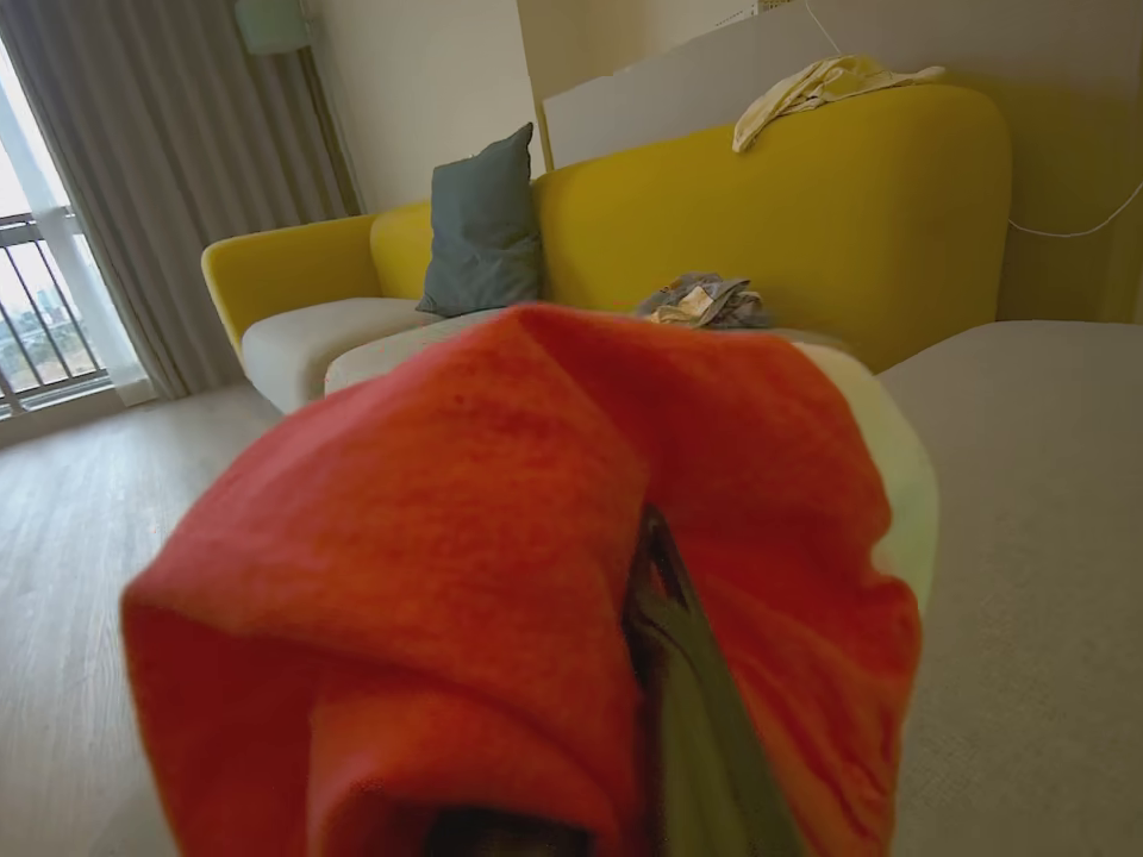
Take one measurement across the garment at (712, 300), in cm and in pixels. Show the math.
Physical size ≈ 18.3 cm
Endpoints: (644, 300), (761, 300)
Size in pixels = 761 - 644 = 117 px
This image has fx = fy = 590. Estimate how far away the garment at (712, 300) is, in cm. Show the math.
Distance = focal length * physical size / size in pixels = 590 * 18.3 / 117 = 92.3 cm
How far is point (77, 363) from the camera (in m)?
2.607
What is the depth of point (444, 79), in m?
2.100
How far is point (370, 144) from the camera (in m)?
2.757
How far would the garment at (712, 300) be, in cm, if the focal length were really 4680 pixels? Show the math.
Distance = focal length * physical size / size in pixels = 4680 * 18.3 / 117 = 732.0 cm
